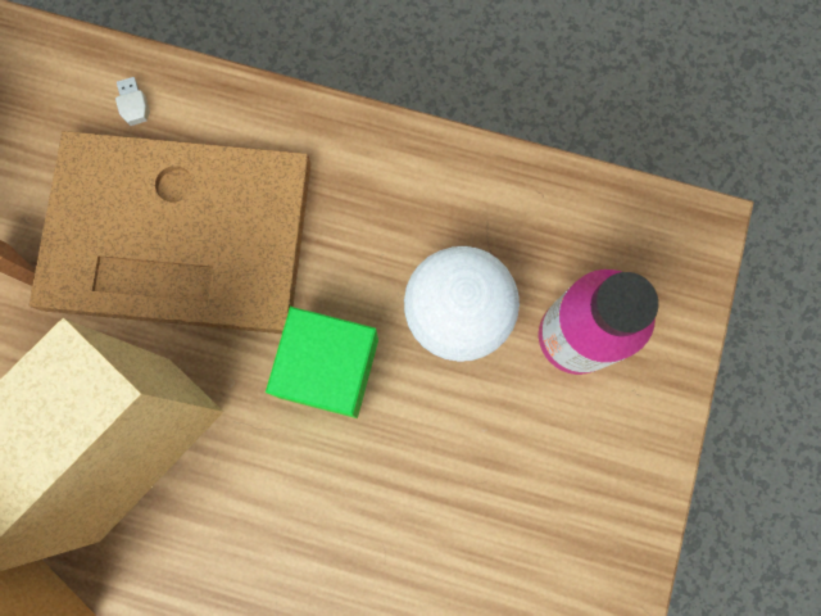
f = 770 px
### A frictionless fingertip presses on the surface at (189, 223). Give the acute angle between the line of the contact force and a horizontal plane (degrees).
90 degrees

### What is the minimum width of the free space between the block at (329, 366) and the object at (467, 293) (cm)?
1.9 cm

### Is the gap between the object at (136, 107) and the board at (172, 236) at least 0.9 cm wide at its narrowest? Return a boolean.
true

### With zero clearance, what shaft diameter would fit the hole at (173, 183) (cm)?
2.4 cm

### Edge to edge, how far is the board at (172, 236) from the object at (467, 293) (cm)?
7.1 cm

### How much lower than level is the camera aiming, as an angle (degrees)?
79 degrees

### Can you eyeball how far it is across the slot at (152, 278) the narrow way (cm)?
2.2 cm

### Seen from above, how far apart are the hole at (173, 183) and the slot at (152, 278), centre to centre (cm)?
6.1 cm

